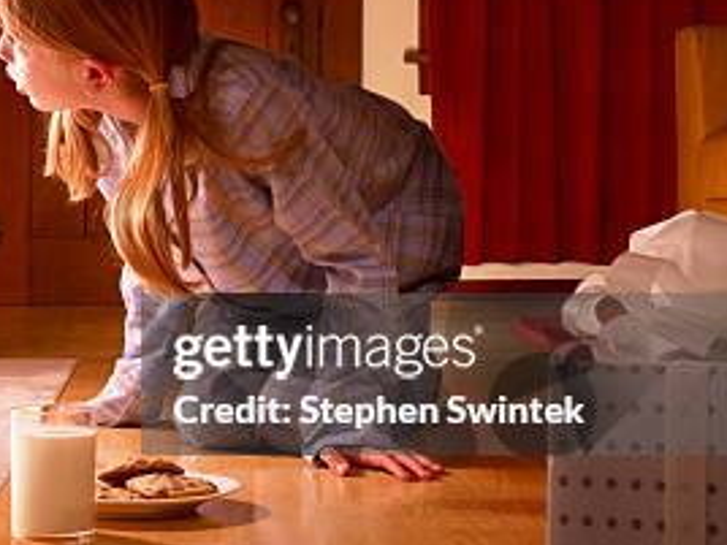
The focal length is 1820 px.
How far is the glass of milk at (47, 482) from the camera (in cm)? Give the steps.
Edge pixels: (41, 406), (40, 540)
Actual span: about 13.0 cm
Span in the image = sqrt((41 - 40)^2 + (540 - 406)^2) = 134 px
Depth = focal length * actual span / span in the image = 1820 * 13.0 / 134 = 176.6 cm
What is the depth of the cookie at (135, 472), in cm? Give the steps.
Edge pixels: (98, 480), (177, 463)
Actual span: about 8.6 cm
Span in the image = sqrt((177 - 98)^2 + (480 - 463)^2) = 81 px
Depth = focal length * actual span / span in the image = 1820 * 8.6 / 81 = 193.2 cm
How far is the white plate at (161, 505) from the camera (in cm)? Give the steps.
Edge pixels: (95, 503), (238, 488)
Actual span: about 14.5 cm
Span in the image = sqrt((238 - 95)^2 + (503 - 488)^2) = 144 px
Depth = focal length * actual span / span in the image = 1820 * 14.5 / 144 = 183.3 cm
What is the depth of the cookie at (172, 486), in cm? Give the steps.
Edge pixels: (127, 486), (217, 484)
Actual span: about 9.2 cm
Span in the image = sqrt((217 - 127)^2 + (486 - 484)^2) = 90 px
Depth = focal length * actual span / span in the image = 1820 * 9.2 / 90 = 186.0 cm
